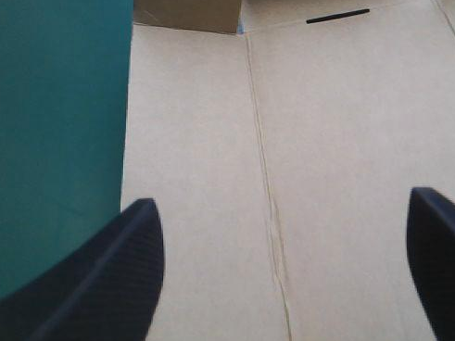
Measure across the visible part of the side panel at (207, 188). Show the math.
Actual span ≈ 10.3 cm
Endpoints: (124, 200), (262, 181)
Span in pixels = √((262 − 124)² + (200 − 181)²) = 139 px
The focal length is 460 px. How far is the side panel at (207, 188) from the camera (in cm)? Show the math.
Depth = focal length × actual span / span in pixels = 460 × 10.3 / 139 = 34.1 cm
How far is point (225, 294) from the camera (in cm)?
29.3
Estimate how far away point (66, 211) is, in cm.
34.3
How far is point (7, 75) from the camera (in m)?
0.436
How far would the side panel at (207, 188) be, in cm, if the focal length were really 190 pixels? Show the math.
Depth = focal length × actual span / span in pixels = 190 × 10.3 / 139 = 14.1 cm
